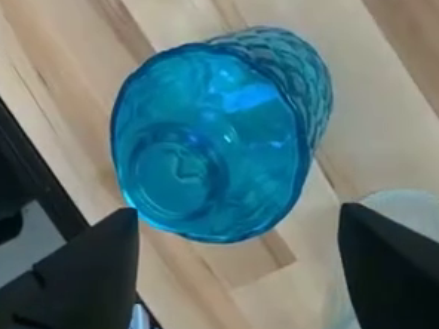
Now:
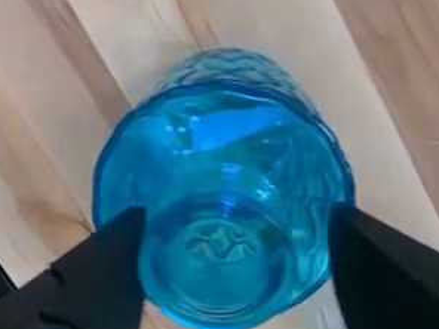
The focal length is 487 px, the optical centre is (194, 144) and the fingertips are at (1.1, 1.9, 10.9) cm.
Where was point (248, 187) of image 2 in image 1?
[217, 131]
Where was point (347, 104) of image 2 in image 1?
[363, 64]
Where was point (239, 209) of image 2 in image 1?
[198, 144]
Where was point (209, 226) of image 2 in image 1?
[174, 148]
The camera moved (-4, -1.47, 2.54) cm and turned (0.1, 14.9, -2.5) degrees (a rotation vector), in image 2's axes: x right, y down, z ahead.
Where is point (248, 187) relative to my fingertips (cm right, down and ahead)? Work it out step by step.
Same point in image 1: (217, 131)
Lens distortion: small
Without the rotation = (217, 131) rotated by (-0.1, -14.9, 2.5) degrees = (89, 130)
Disparity in x = 89 − 248 = -159 px
Pixels from centre = 89 − 194 = -105 px
Depth = (focal length × move right − pixels from centre × move ahead) ÷ disparity = (487 × (-4) − (-105) × 2.54) ÷ (-159) = (-1948 − (-266.7)) ÷ (-159) = -1681.3 ÷ (-159) = 10.6 cm
Right of the camera = (x − centre x) × depth ÷ focal length = (248 − 194) × 10.6 ÷ 487 = 1.2 cm
Down from the camera = (y − centre y) × depth ÷ focal length = (187 − 144) × 10.6 ÷ 487 = 0.9 cm
Offset = (right, down, depth) − fingertips = (1.2, 0.9, 10.6) − (1.1, 1.9, 10.9) = (0.1, -1.0, -0.3) cm
Between the fingers? yes
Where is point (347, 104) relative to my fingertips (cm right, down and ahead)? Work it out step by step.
Same point in image 1: (363, 64)
Lens distortion: small
Without the rotation = (363, 64) rotated by (-0.1, -14.9, 2.5) degrees = (233, 73)
Disparity in x = 233 − 347 = -114 px
Pixels from centre = 233 − 194 = 39 px
Depth = (focal length × move right − pixels from centre × move ahead) ÷ disparity = (487 × (-4) − 39 × 2.54) ÷ (-114) = (-1948 − 99.06) ÷ (-114) = -2047.06 ÷ (-114) = 18.0 cm
Right of the camera = (x − centre x) × depth ÷ focal length = (347 − 194) × 18.0 ÷ 487 = 5.7 cm
Down from the camera = (y − centre y) × depth ÷ focal length = (104 − 144) × 18.0 ÷ 487 = -1.5 cm
Offset = (right, down, depth) − fingertips = (5.7, -1.5, 18.0) − (1.1, 1.9, 10.9) = (4.6, -3.4, 7.1) cm
Between the fingers? no
